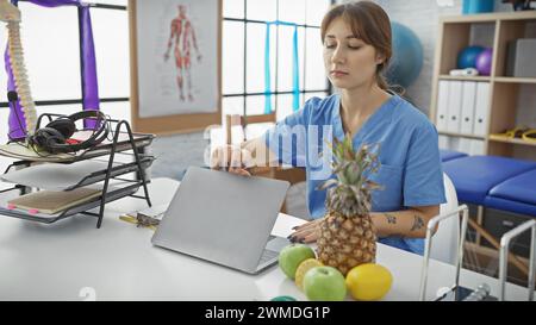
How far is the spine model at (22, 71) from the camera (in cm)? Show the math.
Edges: (11, 20), (32, 134)
Real span ≈ 33.0 cm
Span in the image = √((32 - 11)² + (134 - 20)²) = 116 px
Focal length ≈ 500 px
Distance from the camera = focal length × real span / span in the image = 500 × 33.0 / 116 = 142.2 cm
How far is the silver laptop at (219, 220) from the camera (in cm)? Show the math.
Edges: (168, 205), (289, 242)
Real span ≈ 25.7 cm
Span in the image = √((289 - 168)² + (242 - 205)²) = 127 px
Distance from the camera = focal length × real span / span in the image = 500 × 25.7 / 127 = 101.2 cm
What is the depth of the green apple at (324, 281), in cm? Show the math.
Edges: (302, 284), (346, 284)
Real span ≈ 6.9 cm
Span in the image = 346 - 302 = 44 px
Distance from the camera = focal length × real span / span in the image = 500 × 6.9 / 44 = 78.4 cm
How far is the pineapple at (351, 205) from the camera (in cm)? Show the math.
Edges: (347, 136), (344, 275)
Real span ≈ 23.9 cm
Span in the image = √((347 - 344)² + (275 - 136)²) = 139 px
Distance from the camera = focal length × real span / span in the image = 500 × 23.9 / 139 = 86.0 cm
